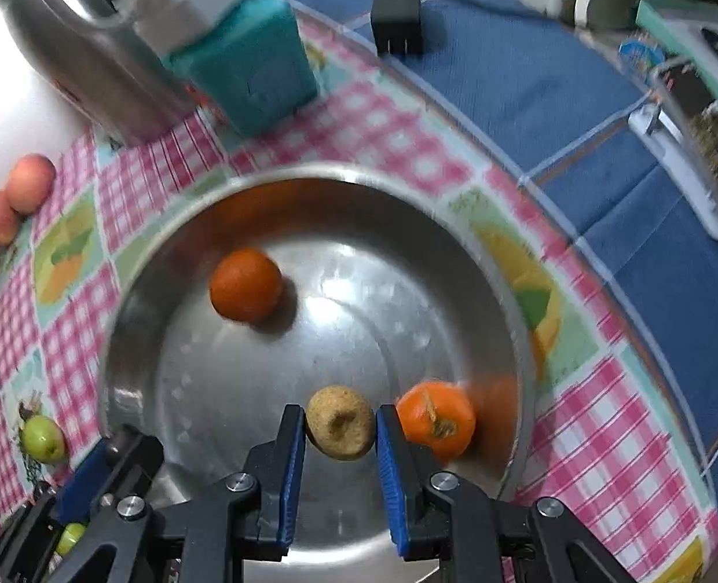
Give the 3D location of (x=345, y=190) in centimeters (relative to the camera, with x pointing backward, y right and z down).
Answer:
(-17.9, -0.7, -5.3)

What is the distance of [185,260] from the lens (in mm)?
198

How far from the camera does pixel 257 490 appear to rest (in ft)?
0.229

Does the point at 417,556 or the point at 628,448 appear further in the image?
the point at 628,448

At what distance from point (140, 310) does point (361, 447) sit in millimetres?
159

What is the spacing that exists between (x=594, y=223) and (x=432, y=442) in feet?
0.520

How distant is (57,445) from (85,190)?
0.819 feet

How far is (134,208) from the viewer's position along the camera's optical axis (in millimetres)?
247

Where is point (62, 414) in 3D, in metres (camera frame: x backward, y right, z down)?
(-0.209, -0.250, 0.098)

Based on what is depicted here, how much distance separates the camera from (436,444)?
13.4 cm

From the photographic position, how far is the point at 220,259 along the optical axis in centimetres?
20.5

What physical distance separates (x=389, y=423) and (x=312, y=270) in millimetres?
114

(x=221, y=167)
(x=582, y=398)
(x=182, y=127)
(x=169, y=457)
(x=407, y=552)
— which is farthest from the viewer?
(x=182, y=127)

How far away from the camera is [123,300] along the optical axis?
0.597ft

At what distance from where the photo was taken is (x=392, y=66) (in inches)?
9.46

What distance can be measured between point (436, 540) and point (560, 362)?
134 millimetres

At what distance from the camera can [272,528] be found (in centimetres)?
6.1

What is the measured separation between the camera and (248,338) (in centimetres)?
19.5

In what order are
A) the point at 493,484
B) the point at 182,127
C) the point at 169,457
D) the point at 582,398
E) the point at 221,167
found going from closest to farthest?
the point at 493,484 < the point at 582,398 < the point at 169,457 < the point at 221,167 < the point at 182,127

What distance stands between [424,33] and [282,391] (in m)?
0.307

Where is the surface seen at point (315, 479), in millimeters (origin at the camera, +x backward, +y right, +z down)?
(-166, -22, 98)

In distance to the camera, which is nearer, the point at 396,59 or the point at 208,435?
the point at 208,435
